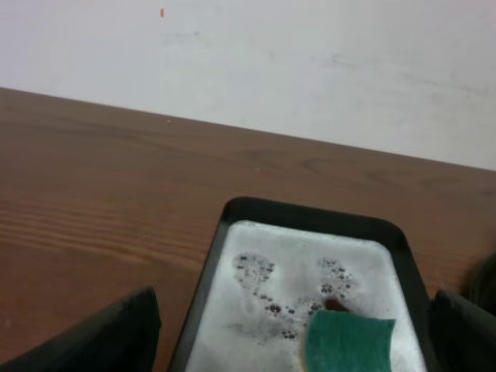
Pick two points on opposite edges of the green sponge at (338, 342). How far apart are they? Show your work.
True size ≈ 6.4 cm
Endpoints: (306, 340), (390, 347)
Size in pixels = √((390 - 306)² + (347 - 340)²) = 84 px
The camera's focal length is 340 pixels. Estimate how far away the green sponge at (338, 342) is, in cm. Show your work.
Distance = focal length · true size / size in pixels = 340 · 6.4 / 84 = 25.9 cm
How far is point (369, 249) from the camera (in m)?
0.365
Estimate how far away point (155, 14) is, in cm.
46.9
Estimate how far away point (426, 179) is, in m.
0.547
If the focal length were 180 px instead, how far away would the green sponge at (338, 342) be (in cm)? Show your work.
Distance = focal length · true size / size in pixels = 180 · 6.4 / 84 = 13.7 cm
